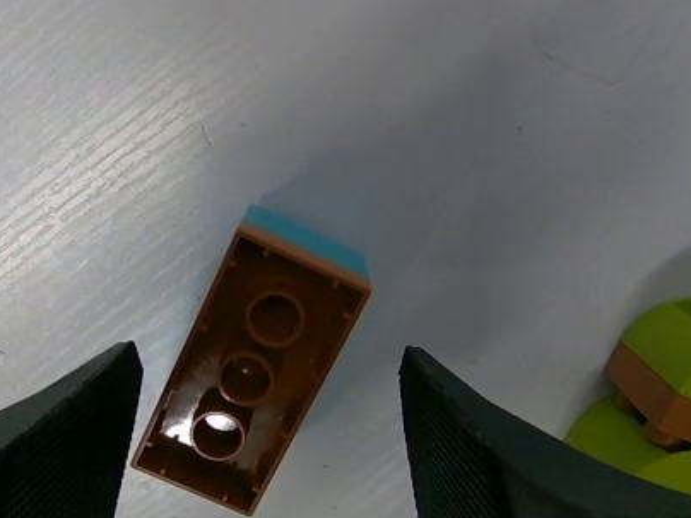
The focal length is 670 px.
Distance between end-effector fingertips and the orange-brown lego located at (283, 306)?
about 15 millimetres
